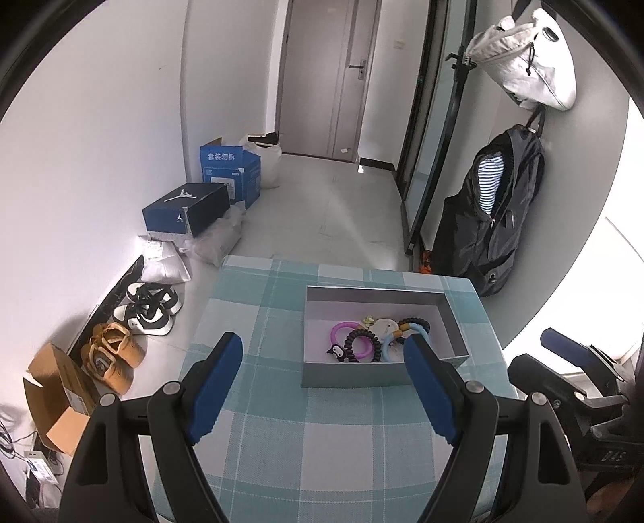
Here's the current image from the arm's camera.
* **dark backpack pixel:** <495, 209>
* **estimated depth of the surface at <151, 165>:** 80.1 centimeters.
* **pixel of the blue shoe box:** <187, 209>
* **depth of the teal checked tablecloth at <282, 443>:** 20.2 centimeters.
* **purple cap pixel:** Purple cap not visible.
